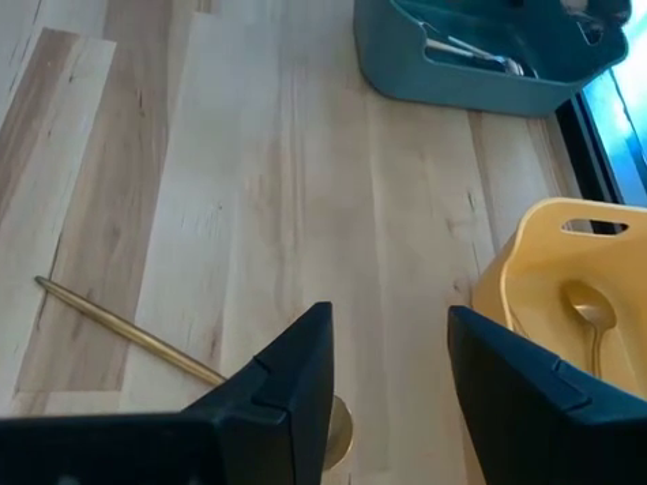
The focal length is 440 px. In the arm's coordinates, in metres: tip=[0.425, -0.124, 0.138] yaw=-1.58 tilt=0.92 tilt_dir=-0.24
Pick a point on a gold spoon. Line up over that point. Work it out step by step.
Gold spoon: pixel (121, 327)
Where the gripper would land: (302, 414)
Offset right in the image ~ -0.095 m
Offset up in the image ~ 0.035 m
Image right, in the arm's axes = (cos(yaw), sin(yaw)) = (cos(-1.58), sin(-1.58)) = (-0.009, -1.000)
Image up, in the arm's axes = (-sin(yaw), cos(yaw)) = (1.000, -0.009)
Move = offset right * image right + offset up * image up = -0.095 * (-0.009, -1.000) + 0.035 * (1.000, -0.009) = (0.036, 0.095) m
Target = tip + move = (0.425, -0.124) + (0.036, 0.095) = (0.461, -0.029) m
Distance to move = sqrt(0.036**2 + 0.095**2) = 0.102 m
Already lined up (within 0.02 m)? 0.102 >= 0.02, so no
